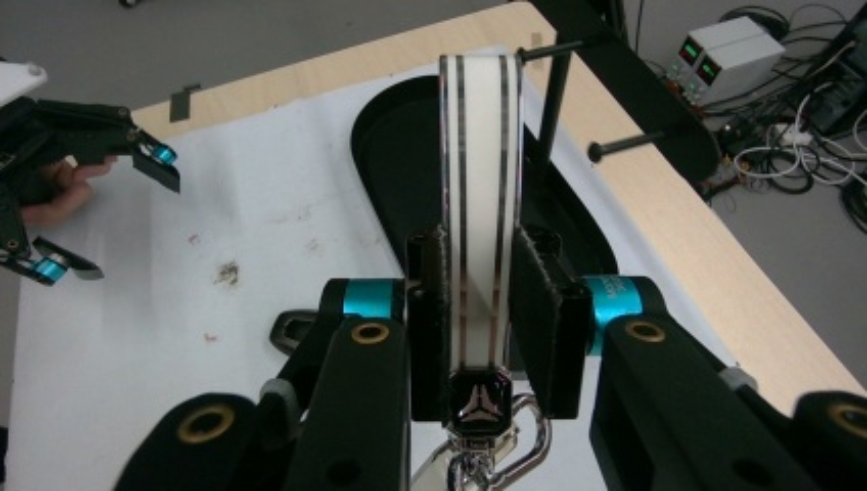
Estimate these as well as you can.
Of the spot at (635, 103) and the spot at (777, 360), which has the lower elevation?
The spot at (777, 360)
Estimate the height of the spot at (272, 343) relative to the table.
15 millimeters
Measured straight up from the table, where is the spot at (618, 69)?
194 millimeters
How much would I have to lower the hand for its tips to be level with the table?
236 millimeters
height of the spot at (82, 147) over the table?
87 millimeters
